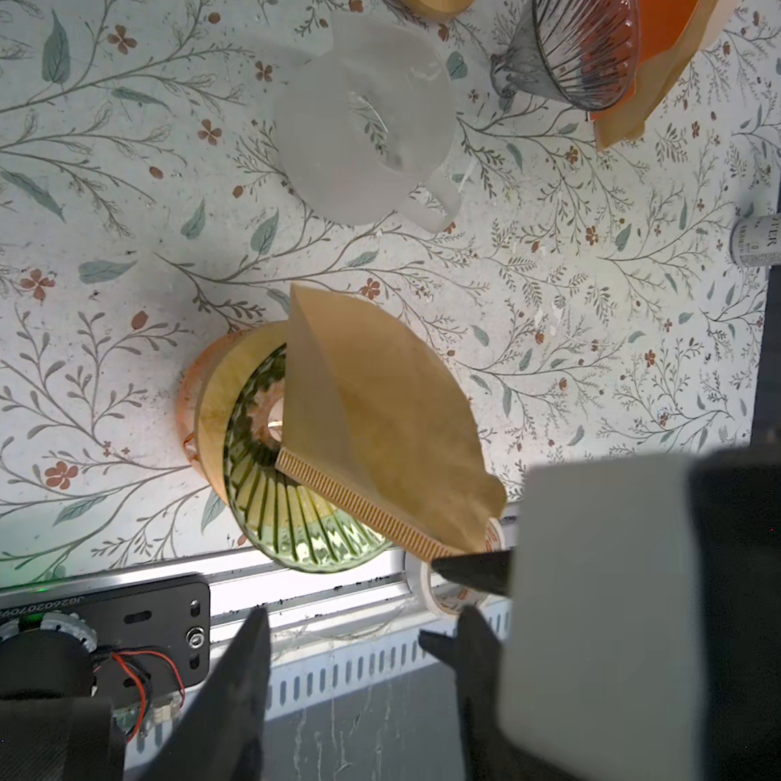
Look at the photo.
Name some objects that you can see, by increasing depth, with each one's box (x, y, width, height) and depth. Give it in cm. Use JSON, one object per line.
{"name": "roll of tape", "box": [195, 322, 92, 182], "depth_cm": 21.2}
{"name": "roll of tape", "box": [175, 331, 72, 145], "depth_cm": 29.5}

